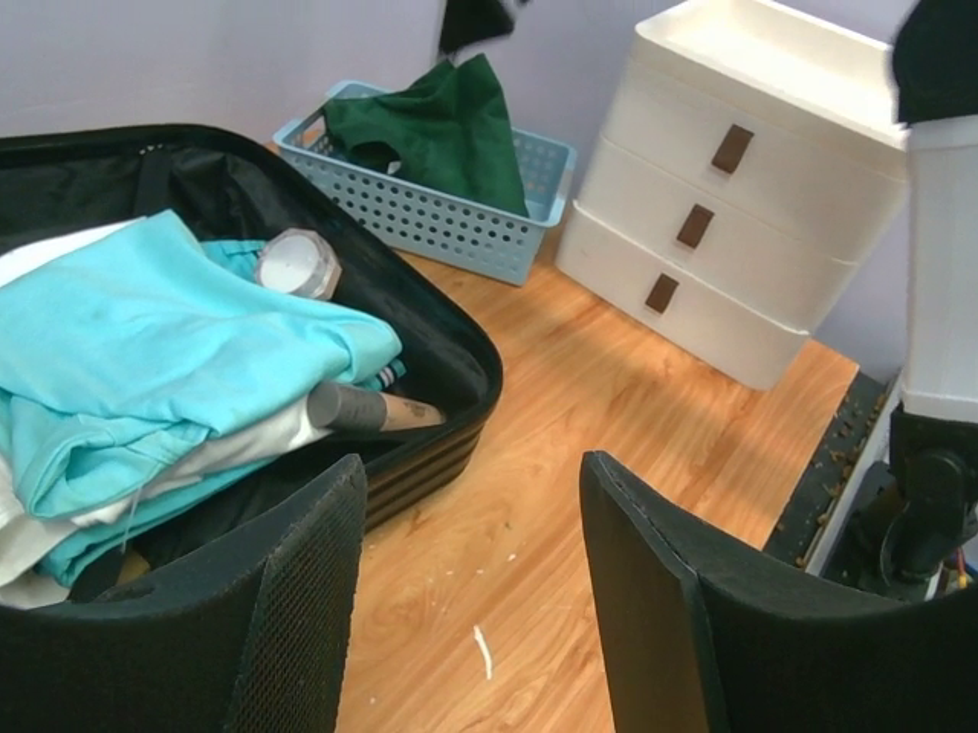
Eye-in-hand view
the grey-and-tan cylinder near x=376, y=411 left or right of hand = left
the small white roll near x=297, y=261 lateral side relative to the gripper = left
end effector approach distance the grey-and-tan cylinder near x=376, y=411 (cm) = 17.9
the small white roll near x=297, y=261 forward offset from fingertips along the gripper's axis (cm) = 32.4
